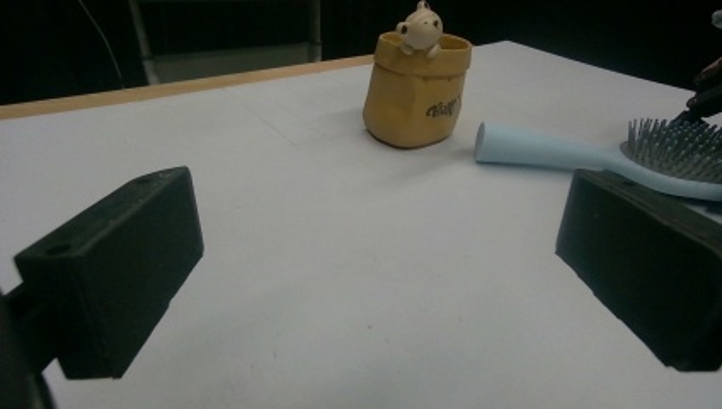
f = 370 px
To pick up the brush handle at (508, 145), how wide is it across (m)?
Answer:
About 0.024m across.
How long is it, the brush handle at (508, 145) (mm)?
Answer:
That's around 101mm.
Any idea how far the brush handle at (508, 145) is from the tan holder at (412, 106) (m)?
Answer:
Best guess: 0.079m.
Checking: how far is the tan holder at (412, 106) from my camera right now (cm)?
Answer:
Close to 28.2cm.
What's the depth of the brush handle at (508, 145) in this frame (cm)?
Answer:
It's 28.2cm away.
